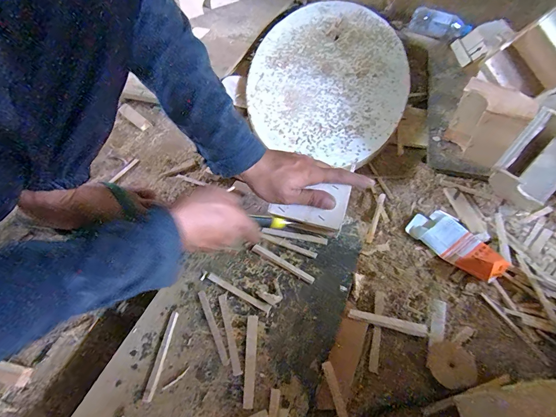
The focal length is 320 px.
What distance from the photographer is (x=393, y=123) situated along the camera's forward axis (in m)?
0.578

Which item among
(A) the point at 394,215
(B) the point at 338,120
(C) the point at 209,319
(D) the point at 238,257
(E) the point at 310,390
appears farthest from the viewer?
(B) the point at 338,120

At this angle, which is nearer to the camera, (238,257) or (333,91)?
(238,257)

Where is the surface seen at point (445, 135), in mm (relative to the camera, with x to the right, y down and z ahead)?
(298, -131, 571)

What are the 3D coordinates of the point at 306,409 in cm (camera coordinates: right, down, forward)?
(2.9, 20.2, 32.3)

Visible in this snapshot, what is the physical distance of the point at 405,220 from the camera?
0.482m

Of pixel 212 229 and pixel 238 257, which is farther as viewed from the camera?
pixel 238 257

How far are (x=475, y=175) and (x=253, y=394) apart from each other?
45.6 cm

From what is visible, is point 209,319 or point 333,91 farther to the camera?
point 333,91

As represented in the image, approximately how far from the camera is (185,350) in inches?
14.06

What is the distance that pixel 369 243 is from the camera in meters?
0.463

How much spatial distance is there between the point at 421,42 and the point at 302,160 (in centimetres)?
62.4

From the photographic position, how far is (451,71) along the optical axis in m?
0.691

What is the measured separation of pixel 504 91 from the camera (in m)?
0.472

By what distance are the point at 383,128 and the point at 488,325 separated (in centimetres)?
34.5

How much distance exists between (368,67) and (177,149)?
1.413ft

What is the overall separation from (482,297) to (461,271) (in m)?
0.039

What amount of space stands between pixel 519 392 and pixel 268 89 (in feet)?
1.901

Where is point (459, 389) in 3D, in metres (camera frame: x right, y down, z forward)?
(0.187, 0.187, 0.331)

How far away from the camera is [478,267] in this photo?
1.349 ft

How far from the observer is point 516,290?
40.4cm

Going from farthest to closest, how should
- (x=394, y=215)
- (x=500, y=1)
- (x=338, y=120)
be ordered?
(x=500, y=1)
(x=338, y=120)
(x=394, y=215)

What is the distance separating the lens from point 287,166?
39.2cm
